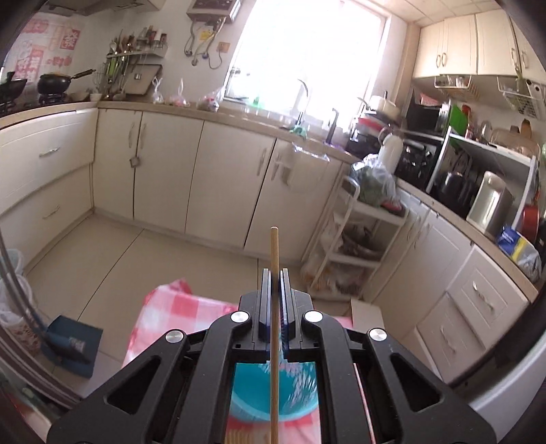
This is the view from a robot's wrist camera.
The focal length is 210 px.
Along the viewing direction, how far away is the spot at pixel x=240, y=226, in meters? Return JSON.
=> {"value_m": 1.182}
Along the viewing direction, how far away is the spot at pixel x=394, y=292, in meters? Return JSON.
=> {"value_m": 0.901}
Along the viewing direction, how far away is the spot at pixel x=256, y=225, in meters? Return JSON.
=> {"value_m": 1.176}
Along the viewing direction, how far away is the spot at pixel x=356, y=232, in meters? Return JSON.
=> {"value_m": 1.087}
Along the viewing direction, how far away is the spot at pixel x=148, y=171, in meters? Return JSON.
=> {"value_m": 0.998}
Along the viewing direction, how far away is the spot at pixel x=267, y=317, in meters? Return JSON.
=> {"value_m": 0.086}
